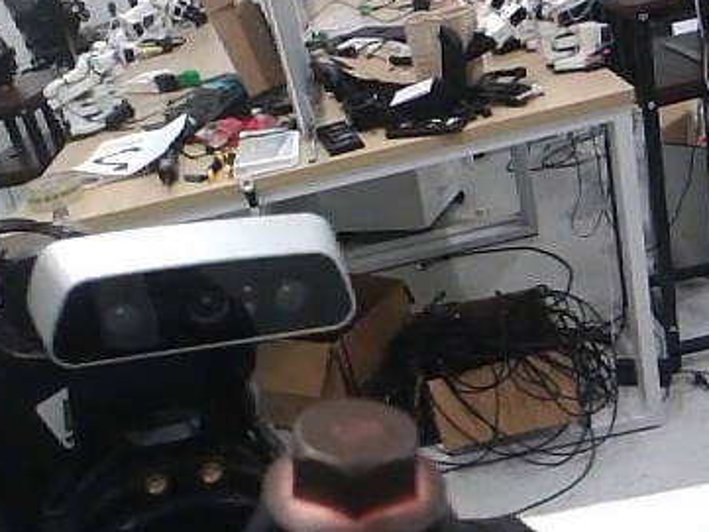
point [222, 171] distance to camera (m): 1.82
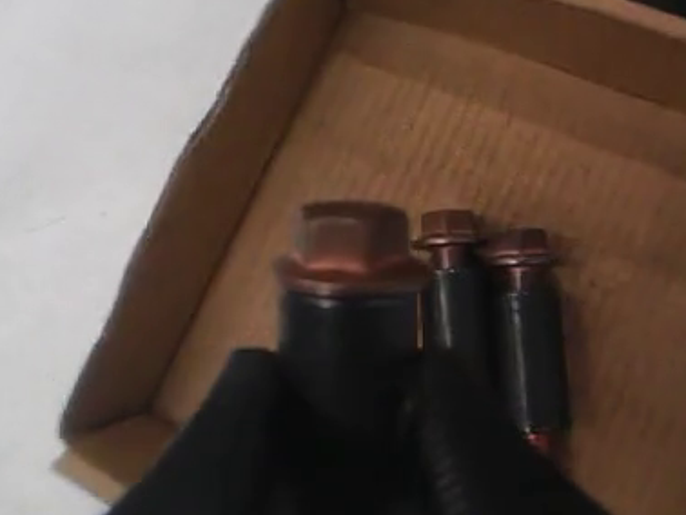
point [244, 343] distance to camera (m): 0.26
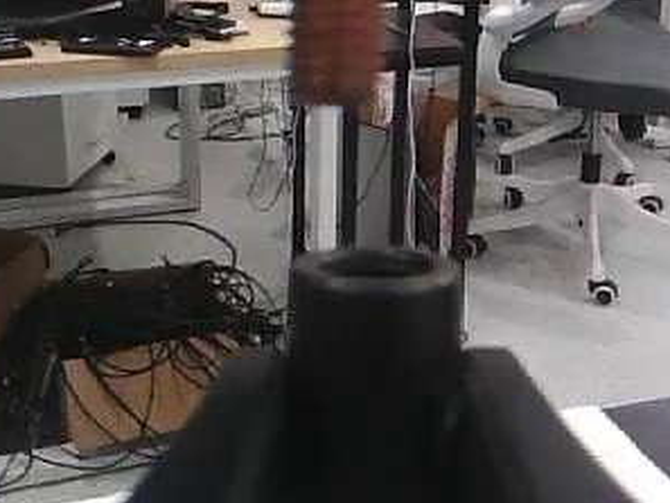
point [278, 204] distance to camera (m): 3.04
